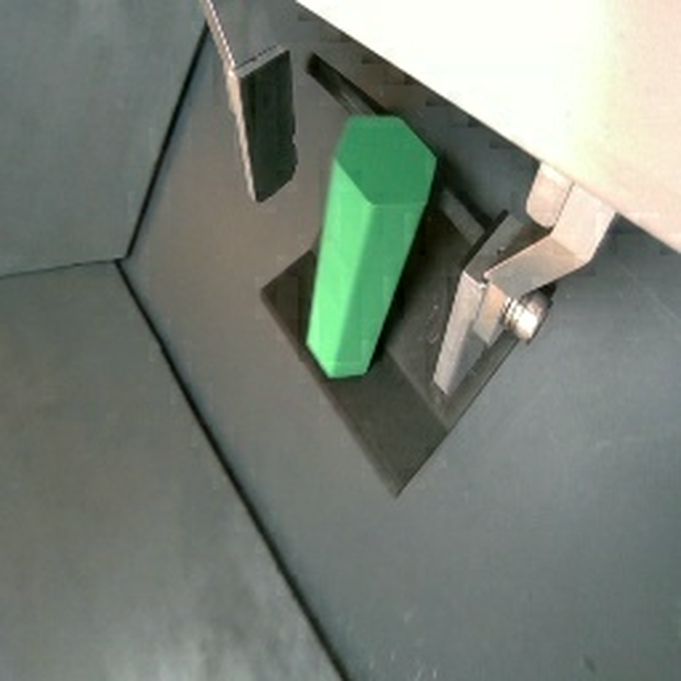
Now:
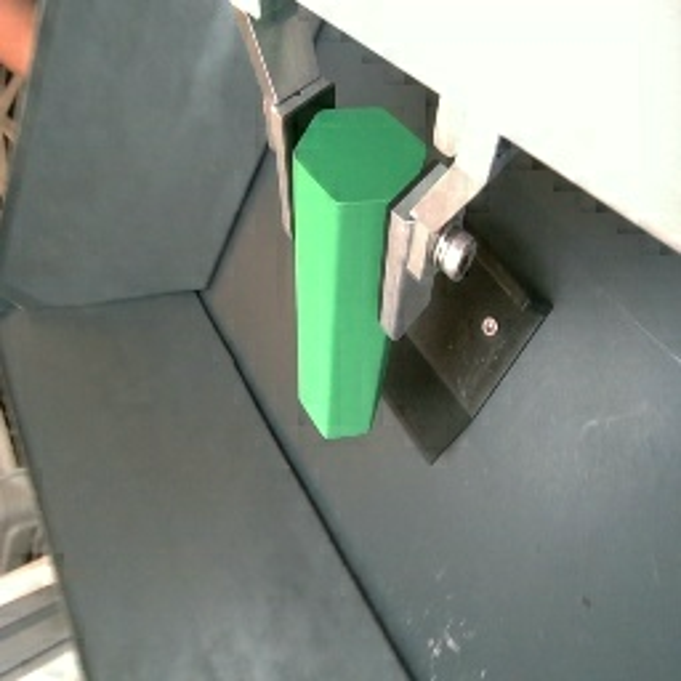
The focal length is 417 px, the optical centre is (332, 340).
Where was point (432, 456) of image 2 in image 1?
[398, 486]
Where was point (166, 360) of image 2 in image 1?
[77, 348]
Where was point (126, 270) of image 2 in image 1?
[21, 236]
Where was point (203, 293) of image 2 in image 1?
[124, 263]
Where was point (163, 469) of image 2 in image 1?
[72, 487]
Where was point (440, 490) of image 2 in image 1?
[408, 516]
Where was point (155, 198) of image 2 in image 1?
[49, 143]
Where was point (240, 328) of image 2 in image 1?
[168, 307]
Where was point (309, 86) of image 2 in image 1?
moved
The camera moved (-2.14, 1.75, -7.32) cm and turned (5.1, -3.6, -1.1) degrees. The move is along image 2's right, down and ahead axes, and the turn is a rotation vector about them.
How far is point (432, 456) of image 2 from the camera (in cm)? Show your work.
Match in image 1: (398, 486)
Lens distortion: small, but non-square pixels can throw off triangulation
Depth: about 27.8 cm
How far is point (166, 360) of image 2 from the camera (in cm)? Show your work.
Match in image 1: (77, 348)
Lens distortion: small
With the camera's turn undone = (77, 348) rotated by (-5.1, 3.6, 1.1) degrees = (110, 380)
Parallax in x = 110 - 166 = -56 px
Pixels from centre = 110 - 332 = -222 px
Depth = (focal length * move right - pixels from centre * move ahead) / parallax = (417 * (-2.14) - (-222) * (-7.32)) / (-56) = (-892.38 - 1625.04) / (-56) = -2517.42 / (-56) = 45.0 cm
